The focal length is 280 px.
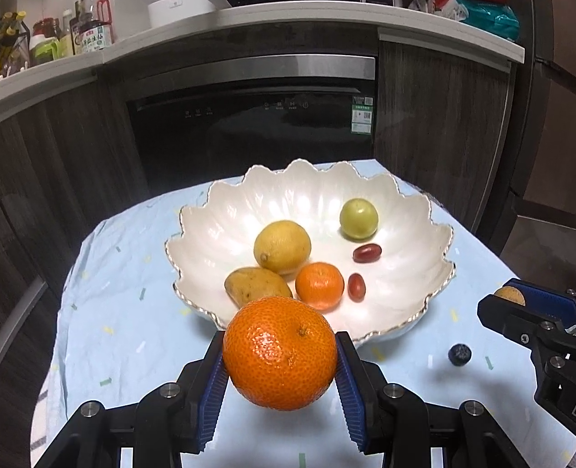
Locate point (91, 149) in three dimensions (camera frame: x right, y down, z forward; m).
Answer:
(-0.459, -0.216, 0.521)

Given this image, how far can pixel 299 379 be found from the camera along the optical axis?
0.08m

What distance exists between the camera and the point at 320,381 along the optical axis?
8.6 centimetres

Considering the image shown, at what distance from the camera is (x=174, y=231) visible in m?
0.38

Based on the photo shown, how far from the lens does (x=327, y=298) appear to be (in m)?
0.24

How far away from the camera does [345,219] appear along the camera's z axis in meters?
0.33

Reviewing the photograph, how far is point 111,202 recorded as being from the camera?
616mm

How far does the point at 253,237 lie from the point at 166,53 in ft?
1.63

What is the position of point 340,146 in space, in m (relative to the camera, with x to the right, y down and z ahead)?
(0.116, -0.196, 0.594)

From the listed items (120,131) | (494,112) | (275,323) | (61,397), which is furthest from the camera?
(120,131)

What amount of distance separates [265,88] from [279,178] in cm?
28.4

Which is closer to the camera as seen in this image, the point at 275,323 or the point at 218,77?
the point at 275,323

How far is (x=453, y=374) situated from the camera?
0.624ft

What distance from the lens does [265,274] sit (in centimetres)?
24.8

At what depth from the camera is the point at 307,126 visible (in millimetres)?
576

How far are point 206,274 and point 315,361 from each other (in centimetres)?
20.0

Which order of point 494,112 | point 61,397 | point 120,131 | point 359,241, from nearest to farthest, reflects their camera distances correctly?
point 61,397, point 359,241, point 494,112, point 120,131

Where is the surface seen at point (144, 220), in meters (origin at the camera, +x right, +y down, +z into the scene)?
(-0.228, -0.026, 0.403)

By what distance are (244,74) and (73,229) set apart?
500 mm

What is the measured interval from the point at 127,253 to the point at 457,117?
0.67 m

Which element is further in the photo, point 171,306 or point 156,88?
point 156,88

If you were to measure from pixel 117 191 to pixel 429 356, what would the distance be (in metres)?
0.76
